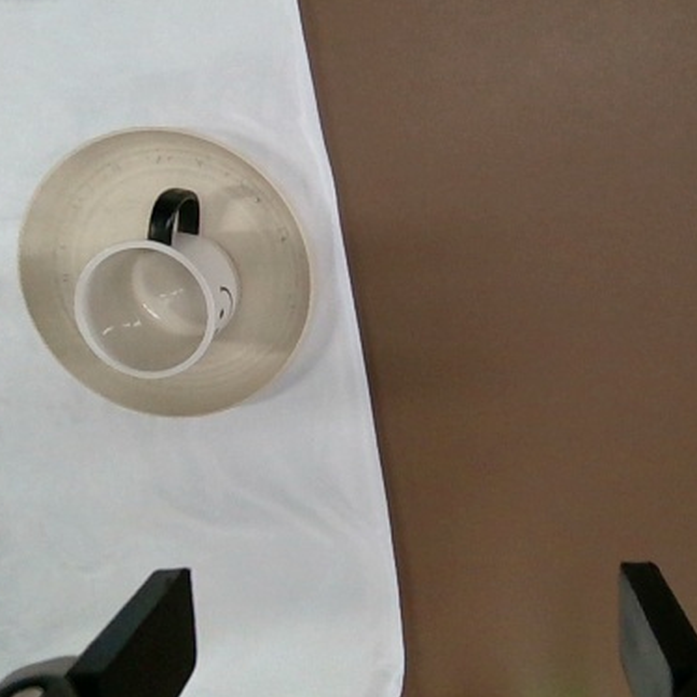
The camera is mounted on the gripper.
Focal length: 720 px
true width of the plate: 22.4 centimetres
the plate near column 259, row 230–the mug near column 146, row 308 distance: 11.4 centimetres
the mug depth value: 57.9 centimetres
